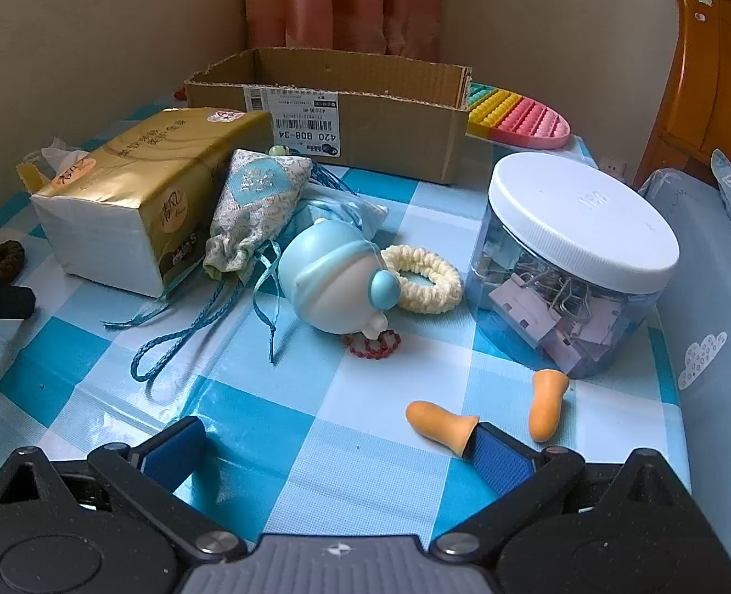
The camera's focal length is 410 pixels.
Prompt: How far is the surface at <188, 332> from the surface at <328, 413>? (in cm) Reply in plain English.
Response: The surface at <188, 332> and the surface at <328, 413> sit about 7.4cm from each other.

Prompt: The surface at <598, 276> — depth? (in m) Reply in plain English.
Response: The surface at <598, 276> lies at roughly 0.136m from the camera.

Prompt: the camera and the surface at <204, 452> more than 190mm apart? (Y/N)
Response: N

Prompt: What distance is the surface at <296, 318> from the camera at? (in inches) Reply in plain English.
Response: From the lens, the surface at <296, 318> is about 7.5in away.

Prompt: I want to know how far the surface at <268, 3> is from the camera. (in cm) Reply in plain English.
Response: From where the picture was taken, the surface at <268, 3> is about 54.0cm away.

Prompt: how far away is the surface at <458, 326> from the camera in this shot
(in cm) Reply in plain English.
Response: The distance from the camera to the surface at <458, 326> is 19.4cm.

